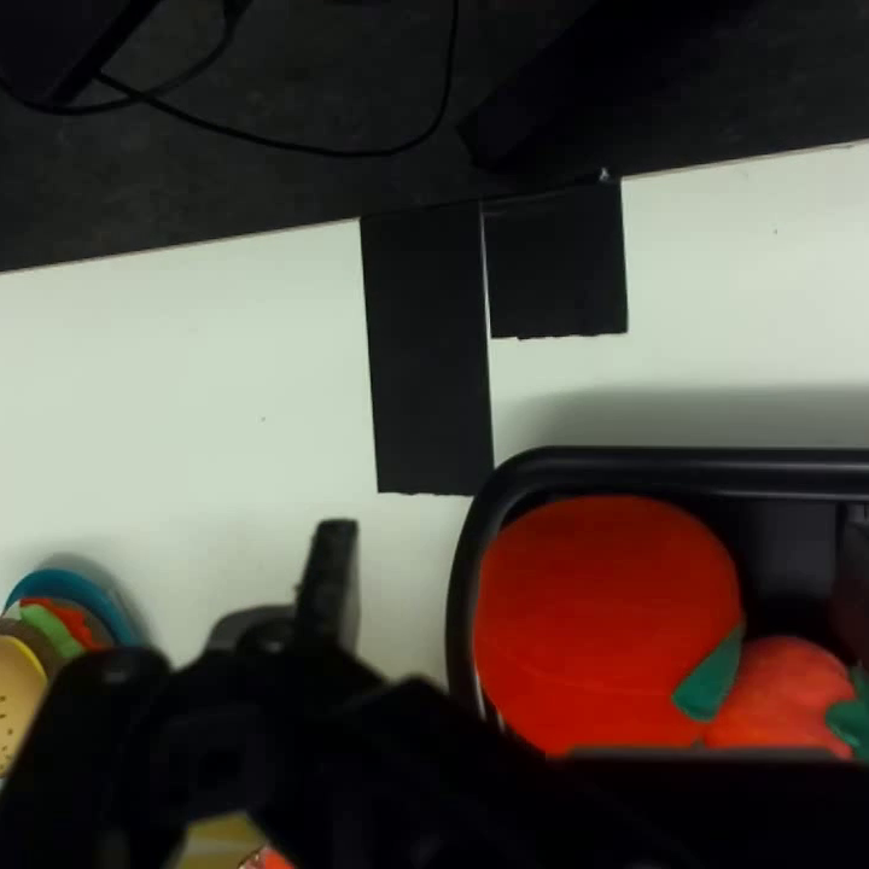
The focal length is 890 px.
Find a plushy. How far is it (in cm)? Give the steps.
Pixel: (610, 599)
Opposite edges: (474, 625), (741, 625)
Apparent size = 741 - 474 = 267 px
Real size ~ 8.0 cm
Distance = focal length * real size / apparent size = 890 * 8.0 / 267 = 26.7 cm
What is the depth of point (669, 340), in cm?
29.7
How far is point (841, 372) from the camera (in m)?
0.277
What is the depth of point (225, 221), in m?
1.240
